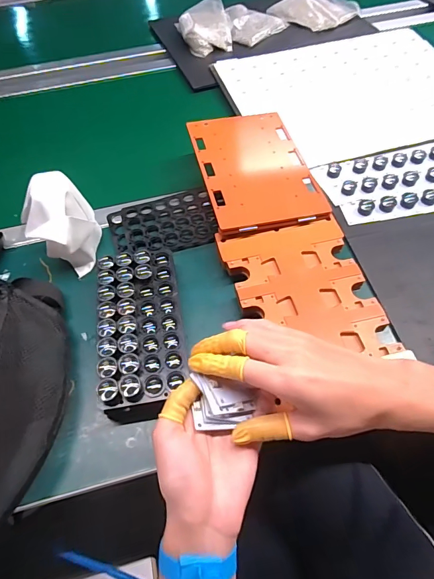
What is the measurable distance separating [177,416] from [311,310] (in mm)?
216

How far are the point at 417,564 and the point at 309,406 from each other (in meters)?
0.318

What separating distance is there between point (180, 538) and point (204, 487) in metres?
0.036

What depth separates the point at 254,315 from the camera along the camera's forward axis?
18.15 inches

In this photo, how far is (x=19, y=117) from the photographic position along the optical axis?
2.707 feet

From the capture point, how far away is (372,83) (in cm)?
74.4

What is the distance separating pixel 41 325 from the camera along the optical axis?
0.453 metres

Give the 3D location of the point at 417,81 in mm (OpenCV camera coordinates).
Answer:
(400, -415, 741)

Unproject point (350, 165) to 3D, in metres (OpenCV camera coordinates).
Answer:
(0.219, -0.205, 0.617)

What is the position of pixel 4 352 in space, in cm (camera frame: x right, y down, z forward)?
(-24.4, 7.2, 42.8)

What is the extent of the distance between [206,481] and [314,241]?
0.330 meters

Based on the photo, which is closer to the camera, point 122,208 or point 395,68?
point 122,208

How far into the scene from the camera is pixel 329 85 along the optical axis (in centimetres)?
74.9

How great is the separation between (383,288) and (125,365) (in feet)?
1.113

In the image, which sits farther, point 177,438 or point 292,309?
point 292,309

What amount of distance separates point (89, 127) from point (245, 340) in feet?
2.654

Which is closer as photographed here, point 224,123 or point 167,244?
point 167,244

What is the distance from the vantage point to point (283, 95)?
2.438 feet

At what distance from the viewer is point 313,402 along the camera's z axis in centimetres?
29.2

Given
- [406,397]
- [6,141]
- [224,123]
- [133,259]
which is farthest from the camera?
[6,141]

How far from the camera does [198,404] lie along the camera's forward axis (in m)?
0.331

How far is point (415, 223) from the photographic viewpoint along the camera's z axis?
55.3cm

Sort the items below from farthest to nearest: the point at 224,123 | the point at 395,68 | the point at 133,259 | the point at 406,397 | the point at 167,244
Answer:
the point at 395,68 > the point at 224,123 > the point at 167,244 > the point at 133,259 > the point at 406,397
